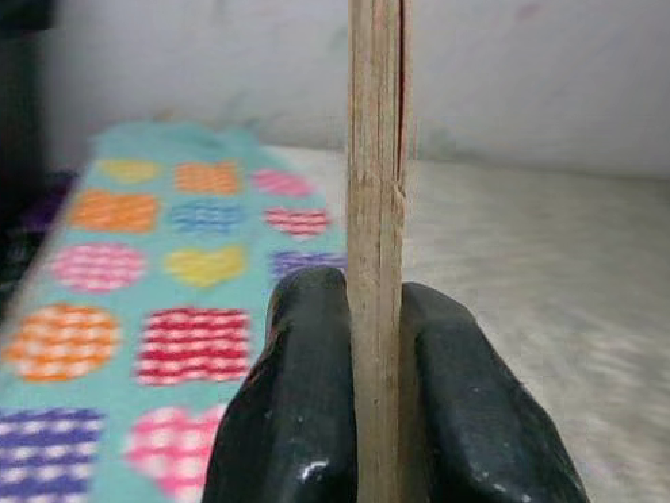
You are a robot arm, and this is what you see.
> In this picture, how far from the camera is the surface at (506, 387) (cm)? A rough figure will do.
Approximately 7 centimetres
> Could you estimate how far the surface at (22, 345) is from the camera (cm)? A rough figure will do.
Approximately 63 centimetres
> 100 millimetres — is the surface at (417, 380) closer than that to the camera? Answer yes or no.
Yes
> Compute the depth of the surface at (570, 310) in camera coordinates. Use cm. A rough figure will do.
Approximately 91 centimetres
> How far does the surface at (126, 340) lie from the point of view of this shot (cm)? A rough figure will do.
Approximately 67 centimetres
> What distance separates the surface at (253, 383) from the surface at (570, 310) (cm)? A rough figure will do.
Approximately 93 centimetres
